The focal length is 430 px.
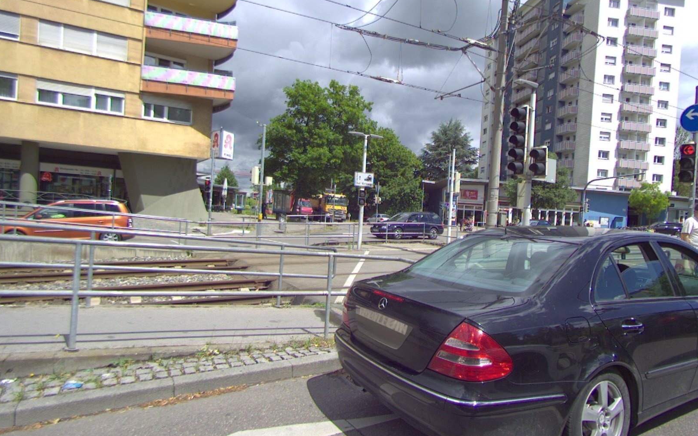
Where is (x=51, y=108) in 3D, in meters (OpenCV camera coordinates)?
(-14.84, -5.26, 21.66)

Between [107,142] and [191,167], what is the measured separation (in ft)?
14.9

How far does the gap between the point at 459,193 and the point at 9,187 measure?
4963cm

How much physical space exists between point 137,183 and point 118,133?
2.93 metres

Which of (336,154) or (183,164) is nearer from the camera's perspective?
(183,164)

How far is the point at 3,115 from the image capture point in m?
20.9

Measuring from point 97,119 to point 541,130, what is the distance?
6965 cm

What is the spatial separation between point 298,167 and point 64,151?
46.8 ft

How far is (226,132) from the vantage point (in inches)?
967

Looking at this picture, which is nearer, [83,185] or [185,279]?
[185,279]

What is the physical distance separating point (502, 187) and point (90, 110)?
5074 centimetres

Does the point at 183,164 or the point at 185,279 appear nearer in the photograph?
the point at 185,279

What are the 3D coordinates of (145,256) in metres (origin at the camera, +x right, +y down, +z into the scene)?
(-5.72, 1.05, 12.14)

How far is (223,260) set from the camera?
40.0 feet

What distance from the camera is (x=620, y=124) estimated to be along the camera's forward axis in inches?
2505

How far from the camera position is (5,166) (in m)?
24.3

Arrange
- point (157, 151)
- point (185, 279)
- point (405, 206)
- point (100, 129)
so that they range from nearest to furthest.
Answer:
point (185, 279) → point (100, 129) → point (157, 151) → point (405, 206)

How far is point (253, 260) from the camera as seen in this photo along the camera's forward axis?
36.8 ft

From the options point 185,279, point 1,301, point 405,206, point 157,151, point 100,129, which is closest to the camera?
point 1,301

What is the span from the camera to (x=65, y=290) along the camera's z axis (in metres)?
7.43

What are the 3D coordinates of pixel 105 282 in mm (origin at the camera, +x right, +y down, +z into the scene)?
(-4665, 1193, 8326)

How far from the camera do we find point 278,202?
34041 millimetres

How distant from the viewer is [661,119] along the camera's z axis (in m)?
65.3
